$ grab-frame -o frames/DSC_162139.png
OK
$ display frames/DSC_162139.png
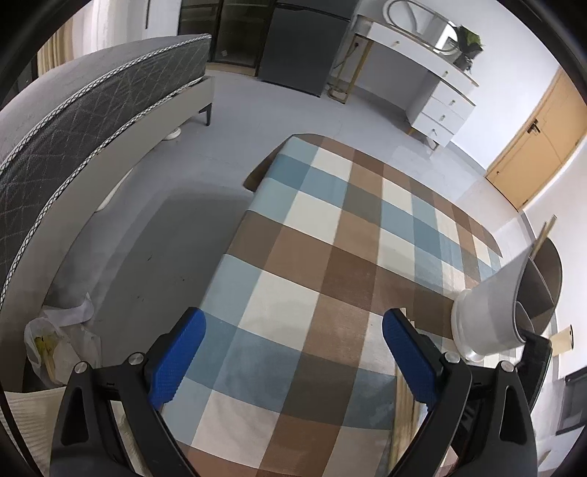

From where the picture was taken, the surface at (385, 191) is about 35.0 cm away.
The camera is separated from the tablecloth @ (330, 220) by 28.5 cm.
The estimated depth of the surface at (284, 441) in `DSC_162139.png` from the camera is 14.9 cm.
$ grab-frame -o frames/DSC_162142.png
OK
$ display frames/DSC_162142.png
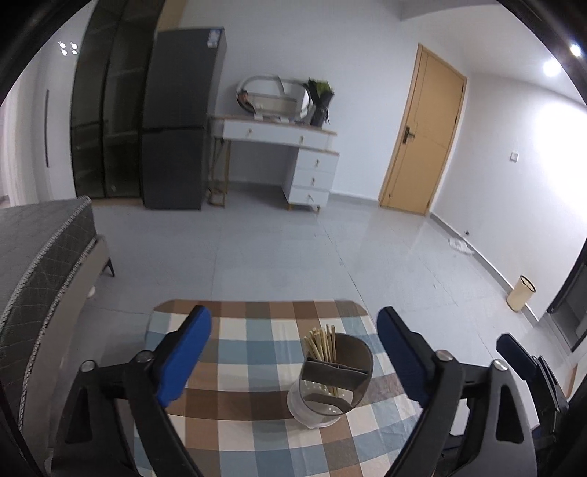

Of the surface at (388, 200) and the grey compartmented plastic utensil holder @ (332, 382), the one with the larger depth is the surface at (388, 200).
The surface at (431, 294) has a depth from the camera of 132.9 cm.
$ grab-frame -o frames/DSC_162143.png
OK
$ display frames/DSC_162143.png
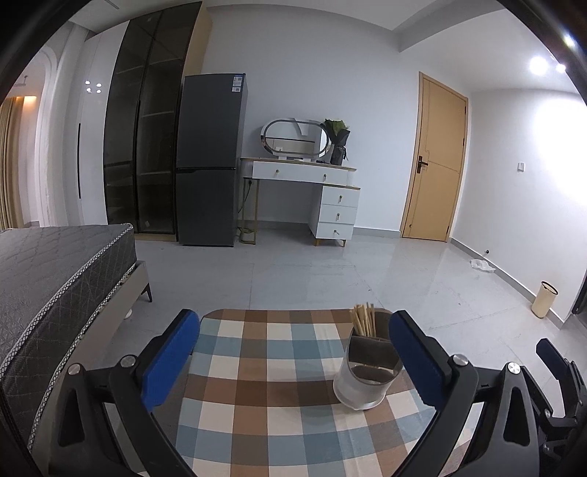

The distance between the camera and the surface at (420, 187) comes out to 235.5 cm.
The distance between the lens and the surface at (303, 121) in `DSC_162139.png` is 107.4 cm.
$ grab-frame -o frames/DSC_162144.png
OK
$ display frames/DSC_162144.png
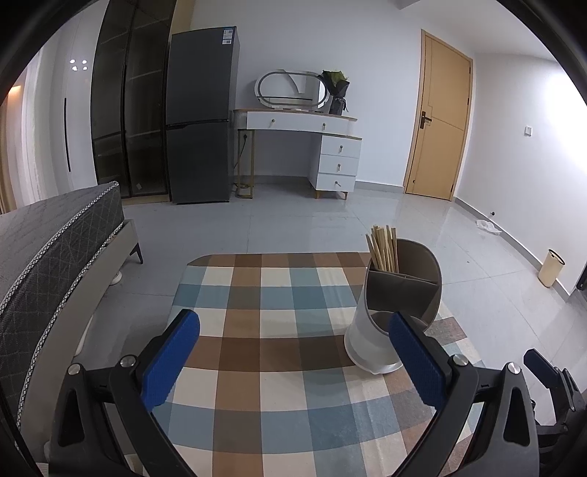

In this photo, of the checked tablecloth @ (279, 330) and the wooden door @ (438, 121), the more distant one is the wooden door.
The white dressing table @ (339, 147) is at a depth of 162.1 cm.
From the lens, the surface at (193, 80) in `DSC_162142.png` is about 105.3 cm away.
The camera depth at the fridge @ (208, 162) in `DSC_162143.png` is 151.1 cm.
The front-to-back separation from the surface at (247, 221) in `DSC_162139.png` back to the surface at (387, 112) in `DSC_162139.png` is 132.3 cm.
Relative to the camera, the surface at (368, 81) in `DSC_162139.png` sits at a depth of 149.3 cm.
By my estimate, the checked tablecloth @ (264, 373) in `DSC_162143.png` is 43.2 cm from the camera.
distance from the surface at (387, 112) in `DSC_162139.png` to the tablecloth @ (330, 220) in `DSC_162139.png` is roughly 190.6 cm
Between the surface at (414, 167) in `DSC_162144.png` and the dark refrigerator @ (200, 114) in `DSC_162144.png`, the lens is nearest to the dark refrigerator @ (200, 114) in `DSC_162144.png`.
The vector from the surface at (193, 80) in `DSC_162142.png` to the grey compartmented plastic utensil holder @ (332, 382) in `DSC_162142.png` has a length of 166.6 cm.
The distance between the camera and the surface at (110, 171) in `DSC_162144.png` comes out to 140.8 cm.
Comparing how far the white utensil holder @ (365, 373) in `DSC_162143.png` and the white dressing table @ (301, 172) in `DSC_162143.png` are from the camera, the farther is the white dressing table.
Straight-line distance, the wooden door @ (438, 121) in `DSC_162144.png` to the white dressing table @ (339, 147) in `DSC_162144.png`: 156.8 cm.
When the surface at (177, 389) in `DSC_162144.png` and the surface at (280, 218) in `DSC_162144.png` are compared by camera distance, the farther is the surface at (280, 218) in `DSC_162144.png`.
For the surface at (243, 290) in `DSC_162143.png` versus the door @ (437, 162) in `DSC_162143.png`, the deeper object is the door @ (437, 162) in `DSC_162143.png`.
